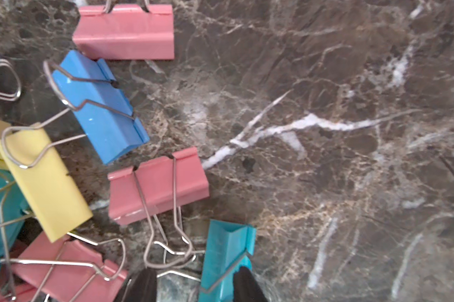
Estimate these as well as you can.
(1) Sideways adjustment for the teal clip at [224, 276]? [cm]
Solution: right 1.6
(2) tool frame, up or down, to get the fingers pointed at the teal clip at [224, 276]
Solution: down
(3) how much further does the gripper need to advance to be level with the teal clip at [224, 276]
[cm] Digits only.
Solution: 2.0
